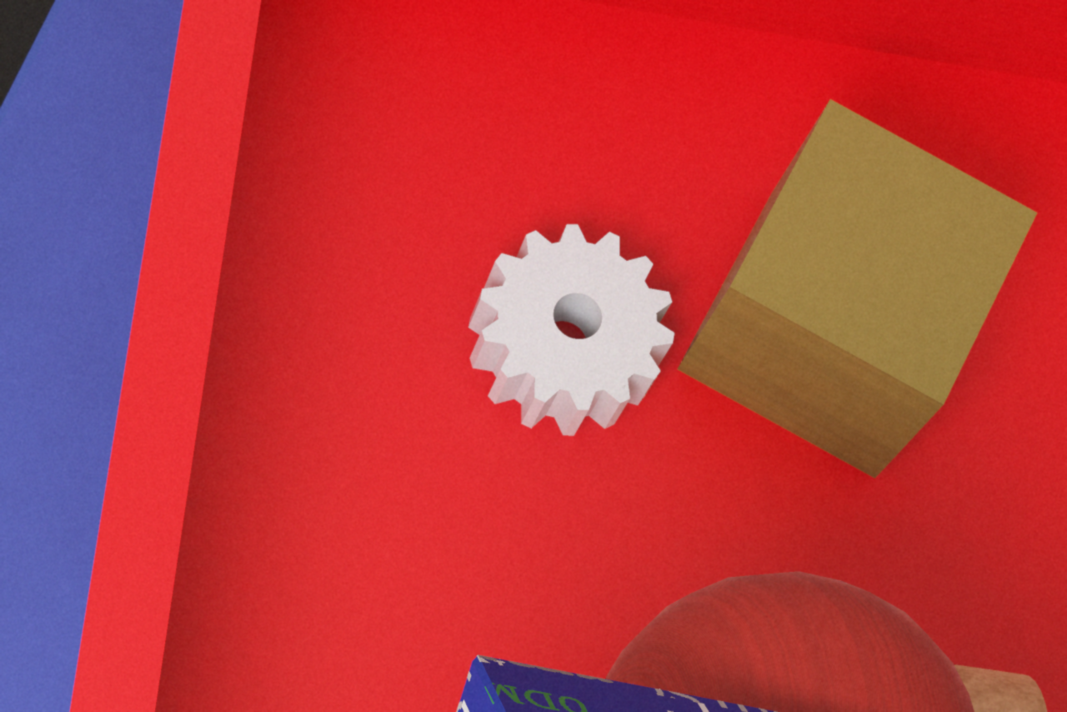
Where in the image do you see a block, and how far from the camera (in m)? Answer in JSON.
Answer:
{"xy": [858, 291], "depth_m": 0.521}

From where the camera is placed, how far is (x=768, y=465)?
554mm

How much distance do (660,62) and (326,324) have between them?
9.1cm

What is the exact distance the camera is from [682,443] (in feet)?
1.811

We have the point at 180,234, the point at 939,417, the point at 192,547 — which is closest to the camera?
the point at 180,234

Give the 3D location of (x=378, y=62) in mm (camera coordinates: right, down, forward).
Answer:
(-31, -59, 569)

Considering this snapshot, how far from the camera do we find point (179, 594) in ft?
1.721

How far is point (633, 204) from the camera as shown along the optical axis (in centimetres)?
56.8

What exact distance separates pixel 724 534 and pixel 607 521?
23 mm

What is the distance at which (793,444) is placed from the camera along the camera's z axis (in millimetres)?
556

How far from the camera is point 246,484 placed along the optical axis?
0.534 metres

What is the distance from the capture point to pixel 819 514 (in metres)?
0.552

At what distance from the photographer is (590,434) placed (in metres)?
0.549

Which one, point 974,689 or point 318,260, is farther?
point 318,260

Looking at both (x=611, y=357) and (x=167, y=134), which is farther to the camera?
(x=611, y=357)

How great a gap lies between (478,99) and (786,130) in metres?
0.063

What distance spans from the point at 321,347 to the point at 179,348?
3.27 inches

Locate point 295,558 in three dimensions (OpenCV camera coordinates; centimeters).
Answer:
(-4.4, 3.8, 53.1)
